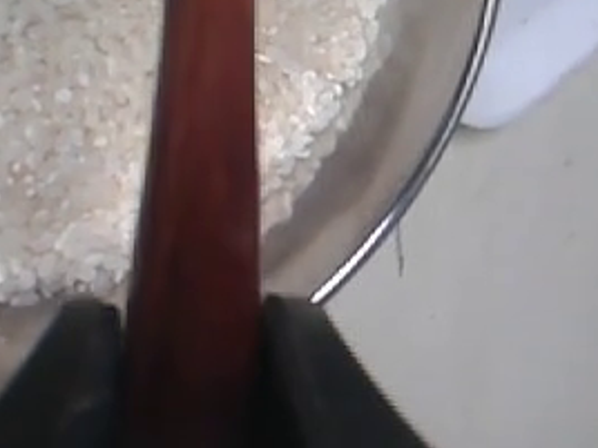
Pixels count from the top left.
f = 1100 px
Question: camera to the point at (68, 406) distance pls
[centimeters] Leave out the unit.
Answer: 9.2

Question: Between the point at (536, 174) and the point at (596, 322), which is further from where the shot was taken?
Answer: point at (596, 322)

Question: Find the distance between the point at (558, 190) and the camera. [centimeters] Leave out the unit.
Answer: 37.5

